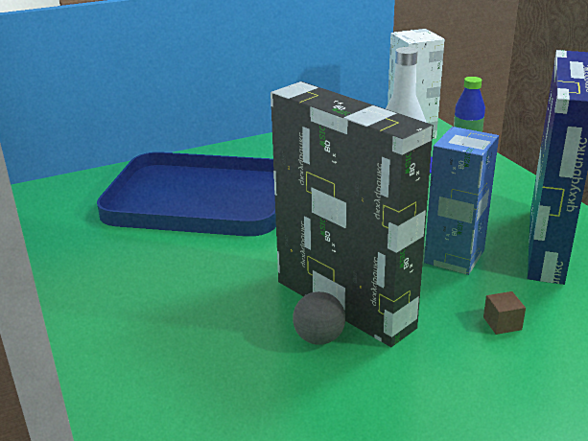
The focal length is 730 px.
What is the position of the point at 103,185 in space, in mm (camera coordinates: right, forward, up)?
(-343, 1334, 63)

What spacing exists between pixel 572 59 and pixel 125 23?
0.83m

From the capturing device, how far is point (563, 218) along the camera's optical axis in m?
0.98

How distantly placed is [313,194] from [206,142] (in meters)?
0.73

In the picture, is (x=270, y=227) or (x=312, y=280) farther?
(x=270, y=227)

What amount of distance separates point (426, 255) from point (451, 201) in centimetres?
10.3

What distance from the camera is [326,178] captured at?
895 mm

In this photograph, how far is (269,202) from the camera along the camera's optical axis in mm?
1257

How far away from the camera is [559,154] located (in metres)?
0.94

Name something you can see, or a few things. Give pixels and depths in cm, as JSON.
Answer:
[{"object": "cube", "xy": [504, 313], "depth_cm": 92.6}, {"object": "box", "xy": [459, 198], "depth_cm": 101.0}]

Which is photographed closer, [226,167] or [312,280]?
[312,280]

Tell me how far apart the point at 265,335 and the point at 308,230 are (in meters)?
0.15

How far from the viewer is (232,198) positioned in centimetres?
127.2

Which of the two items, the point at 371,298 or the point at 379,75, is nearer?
the point at 371,298

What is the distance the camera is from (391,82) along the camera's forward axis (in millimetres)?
1457

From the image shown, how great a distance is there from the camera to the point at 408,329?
939 millimetres

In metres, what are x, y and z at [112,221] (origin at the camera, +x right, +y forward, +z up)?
(-0.294, 1.202, -0.002)

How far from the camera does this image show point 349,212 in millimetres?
887
